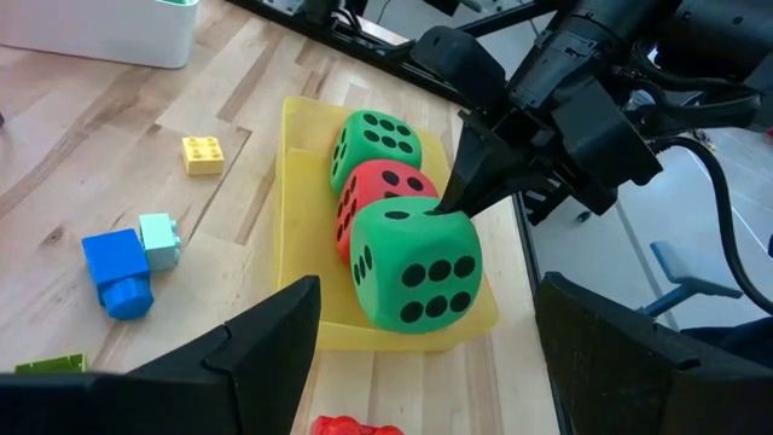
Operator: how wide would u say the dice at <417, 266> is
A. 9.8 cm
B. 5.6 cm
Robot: A
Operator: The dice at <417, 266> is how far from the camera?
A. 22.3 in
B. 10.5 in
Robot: B
